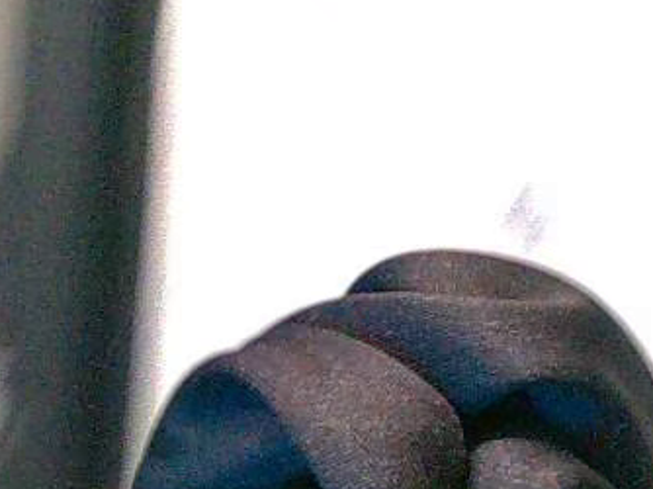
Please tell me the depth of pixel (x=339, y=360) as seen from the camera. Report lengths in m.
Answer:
0.089 metres
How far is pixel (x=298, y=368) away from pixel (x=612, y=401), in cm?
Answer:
3.8 centimetres
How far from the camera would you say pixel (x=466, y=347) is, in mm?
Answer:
95 millimetres
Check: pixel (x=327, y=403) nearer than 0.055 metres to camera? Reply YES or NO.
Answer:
NO
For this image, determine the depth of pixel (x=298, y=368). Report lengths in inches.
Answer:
3.5 inches
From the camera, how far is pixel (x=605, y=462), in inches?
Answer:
3.6 inches
